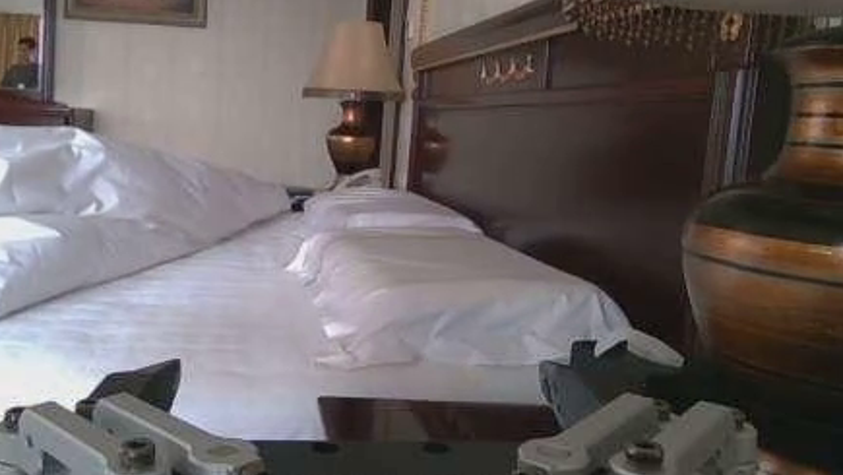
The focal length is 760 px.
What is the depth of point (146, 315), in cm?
122.9
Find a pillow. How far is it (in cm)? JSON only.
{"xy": [437, 293], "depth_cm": 107.1}
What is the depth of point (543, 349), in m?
1.047
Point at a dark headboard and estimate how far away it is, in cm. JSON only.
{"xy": [574, 142], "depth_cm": 145.5}
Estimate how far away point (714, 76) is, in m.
1.019
